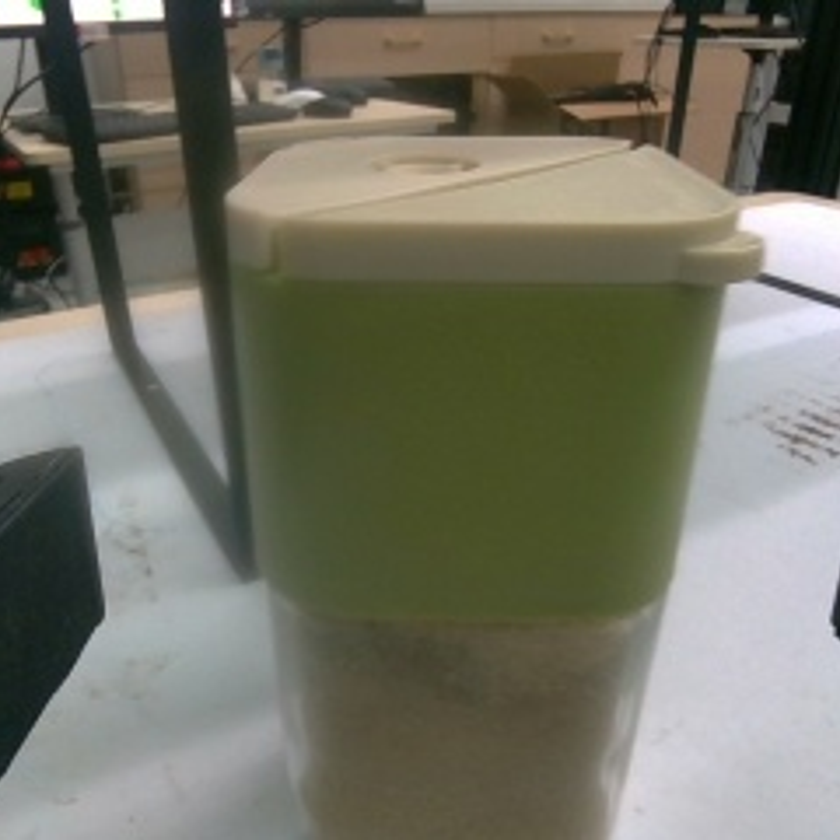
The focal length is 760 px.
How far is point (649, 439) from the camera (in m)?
0.089
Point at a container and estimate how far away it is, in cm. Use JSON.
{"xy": [477, 435], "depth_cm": 8.8}
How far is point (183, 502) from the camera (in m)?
0.254
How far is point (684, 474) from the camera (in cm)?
9.7
